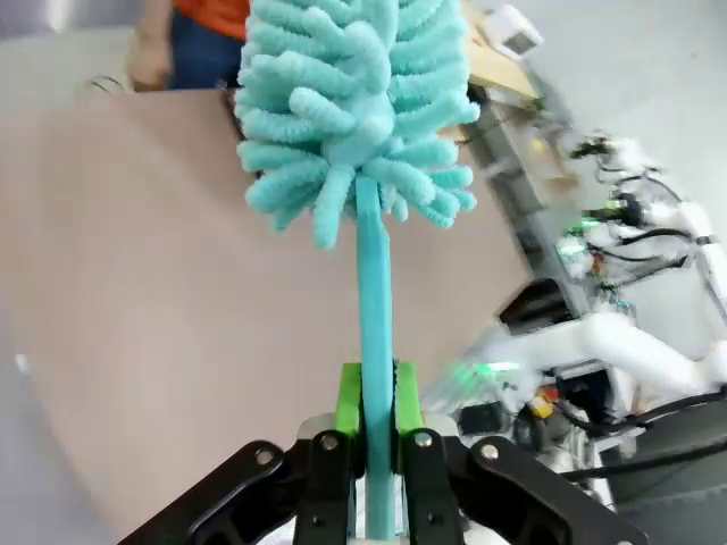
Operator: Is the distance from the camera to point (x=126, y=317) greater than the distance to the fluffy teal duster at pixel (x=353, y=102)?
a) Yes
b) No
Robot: a) Yes
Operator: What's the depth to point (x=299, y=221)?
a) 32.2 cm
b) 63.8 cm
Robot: b) 63.8 cm
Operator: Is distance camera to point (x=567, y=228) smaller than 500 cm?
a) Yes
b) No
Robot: a) Yes
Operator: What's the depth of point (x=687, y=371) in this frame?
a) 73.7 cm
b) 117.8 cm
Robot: a) 73.7 cm
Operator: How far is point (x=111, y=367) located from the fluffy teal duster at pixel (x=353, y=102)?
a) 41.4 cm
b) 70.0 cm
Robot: a) 41.4 cm
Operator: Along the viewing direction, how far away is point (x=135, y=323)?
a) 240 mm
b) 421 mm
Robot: b) 421 mm
